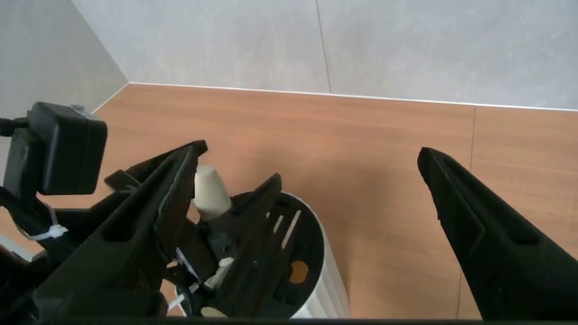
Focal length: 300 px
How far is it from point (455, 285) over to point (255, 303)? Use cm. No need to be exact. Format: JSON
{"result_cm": 30}
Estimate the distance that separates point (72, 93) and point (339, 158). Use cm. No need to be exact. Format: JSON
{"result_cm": 84}
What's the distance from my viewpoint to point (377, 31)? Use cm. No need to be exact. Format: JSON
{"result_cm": 54}
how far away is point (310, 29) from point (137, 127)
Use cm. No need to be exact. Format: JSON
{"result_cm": 59}
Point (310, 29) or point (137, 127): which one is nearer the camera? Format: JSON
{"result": "point (310, 29)"}
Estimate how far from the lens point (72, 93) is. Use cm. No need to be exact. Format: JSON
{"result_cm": 89}
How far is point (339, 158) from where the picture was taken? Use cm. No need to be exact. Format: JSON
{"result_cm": 60}
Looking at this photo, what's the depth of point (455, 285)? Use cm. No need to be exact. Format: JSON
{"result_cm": 39}
